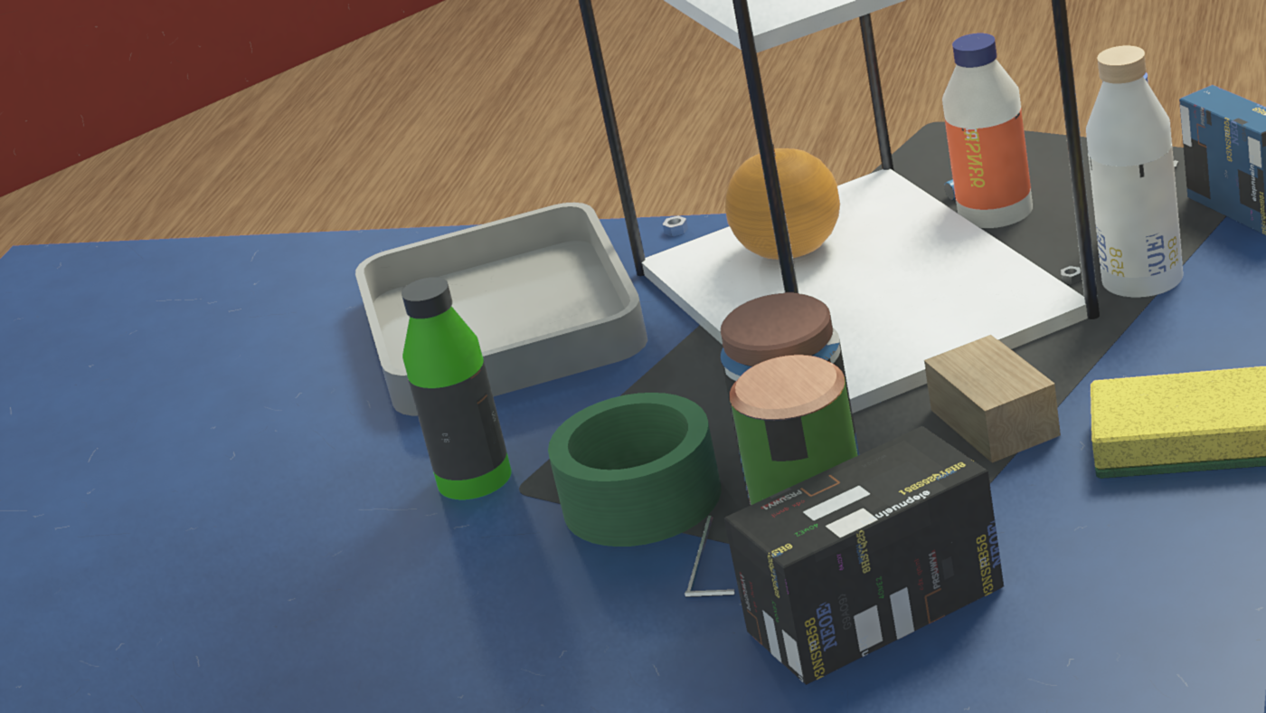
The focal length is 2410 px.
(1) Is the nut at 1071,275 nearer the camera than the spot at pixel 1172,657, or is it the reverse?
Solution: The spot at pixel 1172,657
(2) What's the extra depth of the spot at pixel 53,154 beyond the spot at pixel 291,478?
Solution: 9.9 feet
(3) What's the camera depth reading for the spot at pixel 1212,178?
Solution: 5.5 feet
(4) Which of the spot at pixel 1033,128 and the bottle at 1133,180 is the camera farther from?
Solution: The spot at pixel 1033,128
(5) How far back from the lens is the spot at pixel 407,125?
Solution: 14.9 feet
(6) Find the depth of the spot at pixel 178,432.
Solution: 5.6 feet
